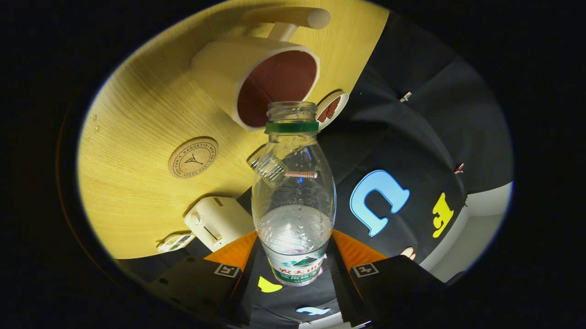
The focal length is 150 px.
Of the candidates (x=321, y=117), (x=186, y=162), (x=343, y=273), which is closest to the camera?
(x=343, y=273)

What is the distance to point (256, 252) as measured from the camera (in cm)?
9.5

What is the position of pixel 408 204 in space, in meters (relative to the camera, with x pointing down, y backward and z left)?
(0.213, -0.635, -0.608)

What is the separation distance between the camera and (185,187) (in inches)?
8.21

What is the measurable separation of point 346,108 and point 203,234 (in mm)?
886

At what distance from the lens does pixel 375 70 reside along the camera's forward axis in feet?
1.999

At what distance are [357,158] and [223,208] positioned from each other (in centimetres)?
61.2

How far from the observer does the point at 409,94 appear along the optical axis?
57.8 cm

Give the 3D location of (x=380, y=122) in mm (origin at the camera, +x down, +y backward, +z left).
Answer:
(-316, -726, -479)

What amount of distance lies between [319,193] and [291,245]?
0.157ft

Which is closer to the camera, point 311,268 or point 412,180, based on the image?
point 311,268

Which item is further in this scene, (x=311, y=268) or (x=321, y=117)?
(x=321, y=117)

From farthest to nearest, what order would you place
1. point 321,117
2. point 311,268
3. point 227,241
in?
point 321,117, point 227,241, point 311,268

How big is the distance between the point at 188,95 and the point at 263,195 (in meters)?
0.145

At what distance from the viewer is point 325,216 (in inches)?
3.73

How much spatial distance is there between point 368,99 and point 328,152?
48.7 cm

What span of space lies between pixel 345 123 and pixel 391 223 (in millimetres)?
642

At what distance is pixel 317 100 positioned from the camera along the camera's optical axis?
1.303ft

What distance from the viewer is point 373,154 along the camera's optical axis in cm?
68.3

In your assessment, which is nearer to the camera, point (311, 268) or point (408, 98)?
point (311, 268)

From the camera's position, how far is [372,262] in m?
0.068

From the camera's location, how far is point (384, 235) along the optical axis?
60.3 cm

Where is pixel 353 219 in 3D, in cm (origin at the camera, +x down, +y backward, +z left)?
(25.3, -61.5, -25.4)
